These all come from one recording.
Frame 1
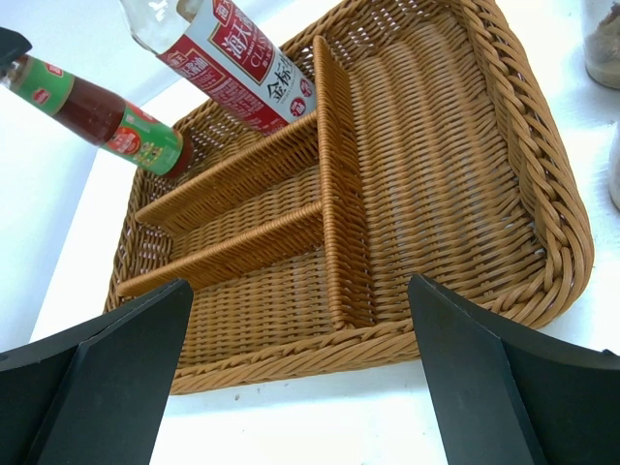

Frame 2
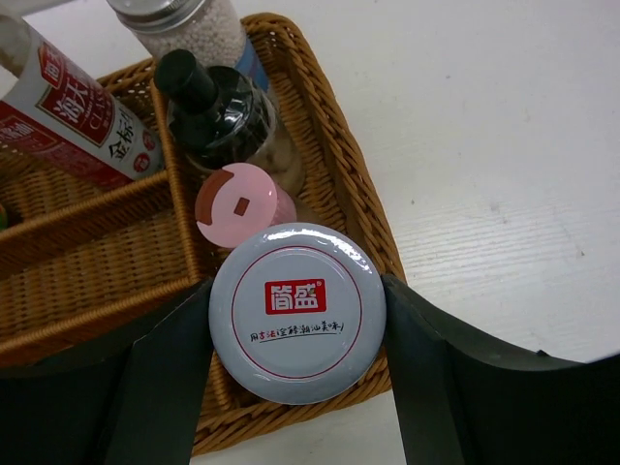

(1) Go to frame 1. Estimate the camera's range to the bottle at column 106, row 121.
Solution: 33.8 cm
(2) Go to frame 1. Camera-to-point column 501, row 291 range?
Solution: 21.3 cm
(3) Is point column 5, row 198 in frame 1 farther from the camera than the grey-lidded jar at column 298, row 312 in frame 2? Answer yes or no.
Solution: Yes
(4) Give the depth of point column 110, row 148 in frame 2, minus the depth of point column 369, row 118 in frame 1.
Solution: -7.1 cm
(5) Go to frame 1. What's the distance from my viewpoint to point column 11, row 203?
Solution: 70.6 cm
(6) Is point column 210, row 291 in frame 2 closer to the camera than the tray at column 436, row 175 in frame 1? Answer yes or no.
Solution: Yes
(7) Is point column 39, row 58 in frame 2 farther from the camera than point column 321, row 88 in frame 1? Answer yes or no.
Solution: No
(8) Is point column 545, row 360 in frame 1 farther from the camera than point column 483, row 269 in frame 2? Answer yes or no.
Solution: No
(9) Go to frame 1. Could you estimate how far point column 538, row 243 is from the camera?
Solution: 20.7 cm
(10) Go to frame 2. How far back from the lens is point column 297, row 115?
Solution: 32.8 cm
